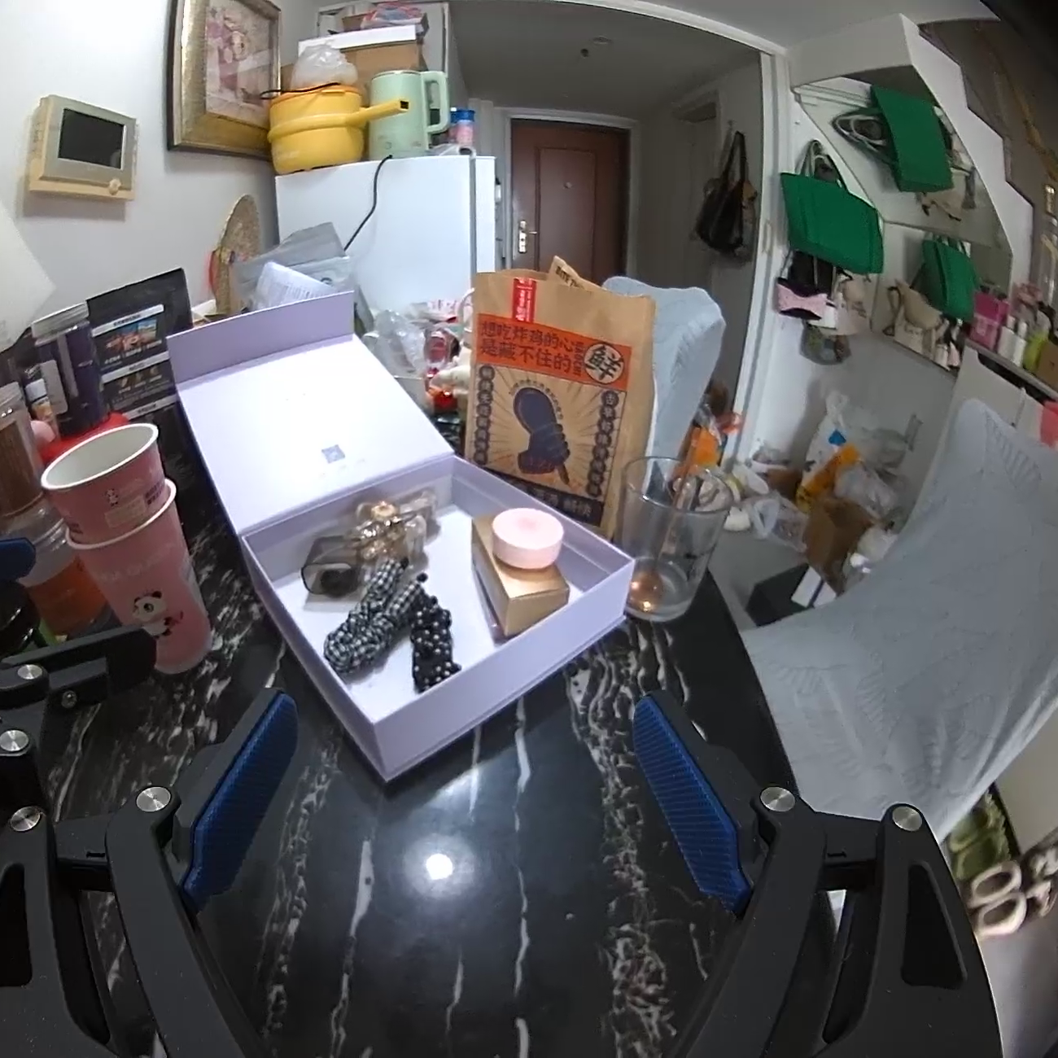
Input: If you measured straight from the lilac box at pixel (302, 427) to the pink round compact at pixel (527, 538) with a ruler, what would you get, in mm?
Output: 254 mm
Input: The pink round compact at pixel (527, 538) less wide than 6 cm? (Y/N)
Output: Y
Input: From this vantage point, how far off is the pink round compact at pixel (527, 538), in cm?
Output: 33.7 cm
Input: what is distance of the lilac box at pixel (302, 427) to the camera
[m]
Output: 0.451 m
